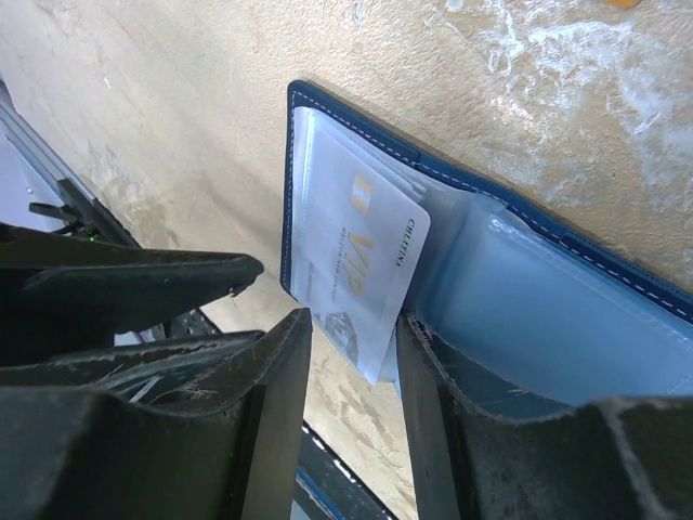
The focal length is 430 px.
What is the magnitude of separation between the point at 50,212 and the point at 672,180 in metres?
0.519

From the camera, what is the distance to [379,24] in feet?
0.382

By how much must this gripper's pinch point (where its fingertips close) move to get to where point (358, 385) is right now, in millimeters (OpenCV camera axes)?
(3, 40, 60)

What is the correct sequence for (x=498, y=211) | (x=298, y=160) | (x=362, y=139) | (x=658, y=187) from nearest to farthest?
(x=658, y=187)
(x=498, y=211)
(x=362, y=139)
(x=298, y=160)

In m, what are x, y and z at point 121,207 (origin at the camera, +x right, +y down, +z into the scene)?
(-0.197, -0.050, 0.356)

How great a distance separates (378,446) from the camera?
0.224 metres

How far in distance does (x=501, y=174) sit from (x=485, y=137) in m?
0.011

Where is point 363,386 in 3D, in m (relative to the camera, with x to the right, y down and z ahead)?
(0.004, 0.058, 0.208)

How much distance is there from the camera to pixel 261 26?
0.149 m

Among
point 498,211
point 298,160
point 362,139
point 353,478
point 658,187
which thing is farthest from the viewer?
point 353,478

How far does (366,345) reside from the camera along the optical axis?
167mm

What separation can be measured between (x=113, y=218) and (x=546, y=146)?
39.0 cm

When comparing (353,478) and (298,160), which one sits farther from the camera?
(353,478)

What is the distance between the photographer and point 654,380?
9.8 centimetres

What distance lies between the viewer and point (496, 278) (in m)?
0.114

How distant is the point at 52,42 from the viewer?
30.1 cm

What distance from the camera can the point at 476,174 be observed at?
11.6cm

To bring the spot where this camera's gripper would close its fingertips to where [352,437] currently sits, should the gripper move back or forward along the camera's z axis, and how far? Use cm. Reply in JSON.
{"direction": "forward", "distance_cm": 9.2}

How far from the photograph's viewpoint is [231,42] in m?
0.164

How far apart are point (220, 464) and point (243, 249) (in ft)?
0.611

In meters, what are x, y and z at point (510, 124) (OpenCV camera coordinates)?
(0.038, -0.035, 0.104)

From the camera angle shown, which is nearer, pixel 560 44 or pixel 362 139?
pixel 560 44

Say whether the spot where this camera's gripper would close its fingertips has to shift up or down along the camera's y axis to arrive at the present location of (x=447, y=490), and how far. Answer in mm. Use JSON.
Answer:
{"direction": "down", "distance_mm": 18}

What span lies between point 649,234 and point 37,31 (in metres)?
0.410

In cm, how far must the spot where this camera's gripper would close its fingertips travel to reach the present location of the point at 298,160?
5.8

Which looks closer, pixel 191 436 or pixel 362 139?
pixel 191 436
